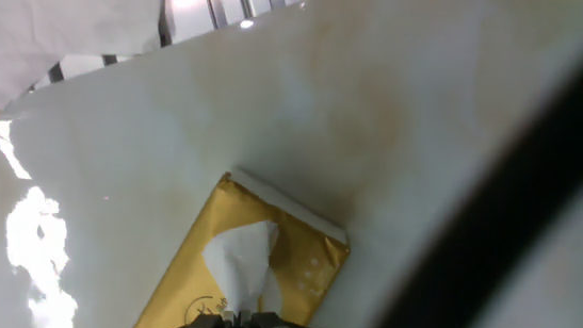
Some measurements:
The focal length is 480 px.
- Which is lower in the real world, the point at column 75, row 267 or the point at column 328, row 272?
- The point at column 75, row 267
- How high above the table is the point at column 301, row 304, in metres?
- Approx. 0.054 m
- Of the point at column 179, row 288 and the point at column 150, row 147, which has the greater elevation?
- The point at column 179, row 288
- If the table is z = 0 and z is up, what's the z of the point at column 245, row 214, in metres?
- Approx. 0.057 m
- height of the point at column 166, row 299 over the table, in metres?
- Approx. 0.053 m
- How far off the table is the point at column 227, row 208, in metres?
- Approx. 0.055 m
